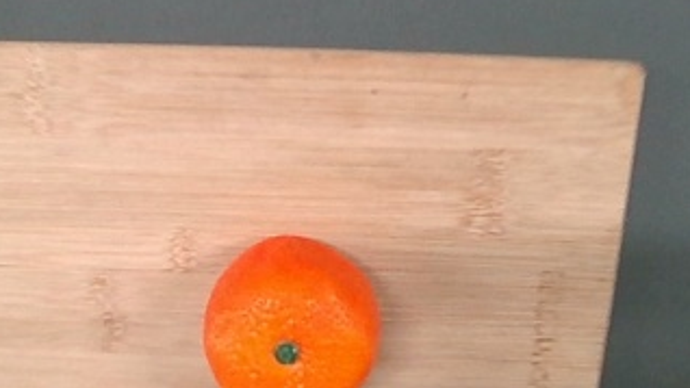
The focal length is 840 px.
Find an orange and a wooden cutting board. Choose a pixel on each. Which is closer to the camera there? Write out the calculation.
Orange: pixel (294, 326), depth ≈ 30.3 cm
Wooden cutting board: pixel (46, 202), depth ≈ 35.1 cm
Depths: 30.3 < 35.1
Answer: orange
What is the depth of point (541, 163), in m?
0.337
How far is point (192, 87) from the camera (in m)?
0.335
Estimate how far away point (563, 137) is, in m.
0.334
